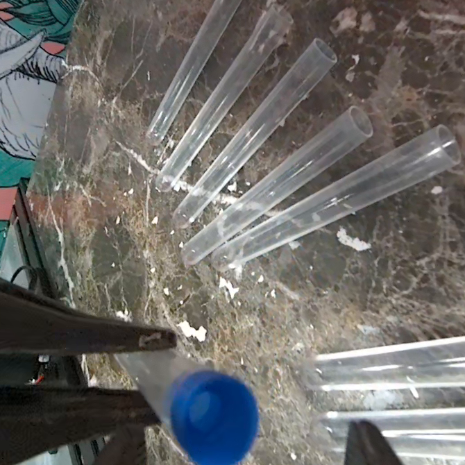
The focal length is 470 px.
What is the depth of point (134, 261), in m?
0.376
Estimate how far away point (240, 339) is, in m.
0.259
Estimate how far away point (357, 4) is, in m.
0.229
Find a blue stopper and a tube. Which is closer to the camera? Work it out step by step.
Blue stopper: pixel (213, 406), depth ≈ 8.8 cm
Tube: pixel (348, 131), depth ≈ 20.7 cm
Compare the depths: 8.8 < 20.7
Closer to the camera: blue stopper
